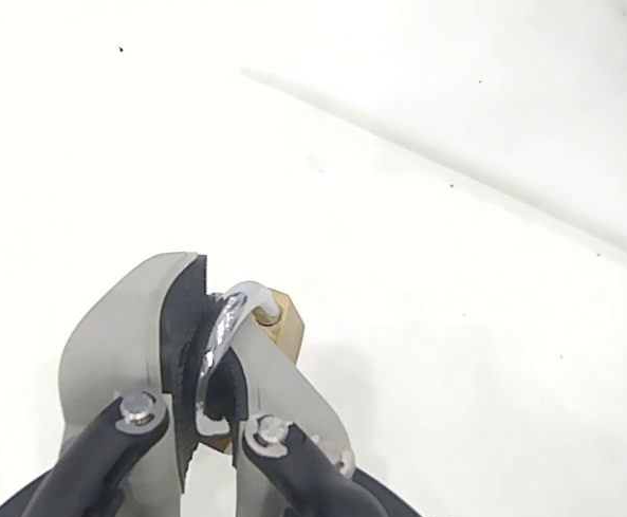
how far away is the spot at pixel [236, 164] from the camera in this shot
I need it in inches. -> 7.8 in.
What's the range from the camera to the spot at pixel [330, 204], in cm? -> 20.0 cm.
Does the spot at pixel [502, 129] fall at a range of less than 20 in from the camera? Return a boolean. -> True
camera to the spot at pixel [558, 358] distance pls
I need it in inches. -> 7.8 in.
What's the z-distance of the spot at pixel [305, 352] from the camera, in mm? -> 186 mm.
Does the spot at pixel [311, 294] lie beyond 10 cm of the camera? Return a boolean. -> True
